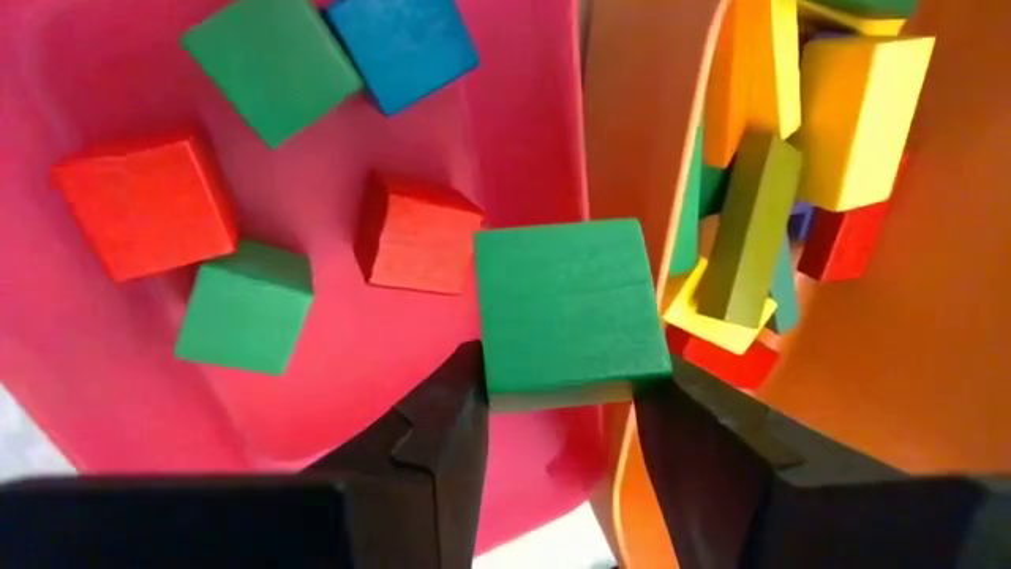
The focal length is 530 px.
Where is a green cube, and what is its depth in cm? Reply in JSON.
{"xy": [564, 305], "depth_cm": 7.7}
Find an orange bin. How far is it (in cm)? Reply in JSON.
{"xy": [932, 364], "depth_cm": 23.7}
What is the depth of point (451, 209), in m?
0.157
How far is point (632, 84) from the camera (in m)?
0.144
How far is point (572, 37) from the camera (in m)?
0.118
